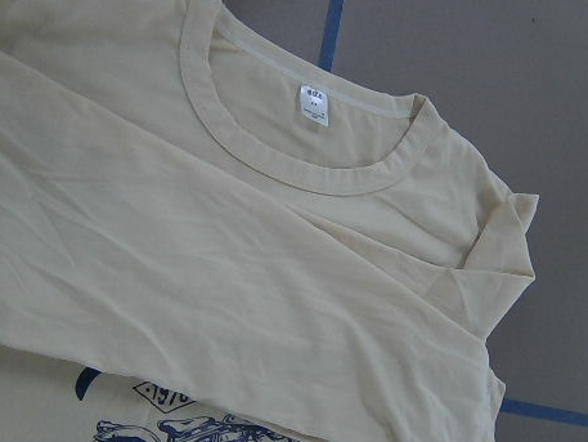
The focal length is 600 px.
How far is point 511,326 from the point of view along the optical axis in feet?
1.458

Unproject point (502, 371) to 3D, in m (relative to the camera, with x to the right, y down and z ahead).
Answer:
(0.155, 0.112, 0.433)

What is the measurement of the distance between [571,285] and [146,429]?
35.8cm

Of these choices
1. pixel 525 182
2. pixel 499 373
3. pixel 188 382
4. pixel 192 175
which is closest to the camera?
pixel 188 382

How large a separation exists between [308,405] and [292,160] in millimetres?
148

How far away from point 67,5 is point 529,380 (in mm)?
397

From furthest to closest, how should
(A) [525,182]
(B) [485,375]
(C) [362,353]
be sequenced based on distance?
(A) [525,182]
(B) [485,375]
(C) [362,353]

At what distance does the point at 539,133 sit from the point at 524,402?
22.1cm

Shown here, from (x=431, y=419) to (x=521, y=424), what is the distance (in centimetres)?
11.1

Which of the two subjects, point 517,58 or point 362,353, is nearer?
point 362,353

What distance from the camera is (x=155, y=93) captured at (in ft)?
1.118

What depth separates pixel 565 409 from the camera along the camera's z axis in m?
0.457

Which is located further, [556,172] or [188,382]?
[556,172]

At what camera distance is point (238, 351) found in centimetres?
33.1

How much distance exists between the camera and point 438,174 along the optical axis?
16.80 inches

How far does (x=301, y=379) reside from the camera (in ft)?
1.138

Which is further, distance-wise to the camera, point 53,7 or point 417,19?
point 417,19

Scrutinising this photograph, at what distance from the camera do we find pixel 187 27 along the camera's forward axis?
1.164 feet

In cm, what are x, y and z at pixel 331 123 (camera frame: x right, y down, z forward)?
(2.5, -6.4, 39.3)

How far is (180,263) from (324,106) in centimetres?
14.2

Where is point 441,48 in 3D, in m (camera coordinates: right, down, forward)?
(0.113, -0.131, 0.455)

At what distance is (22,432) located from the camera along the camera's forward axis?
0.286m

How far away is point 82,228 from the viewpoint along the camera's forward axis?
1.001 feet
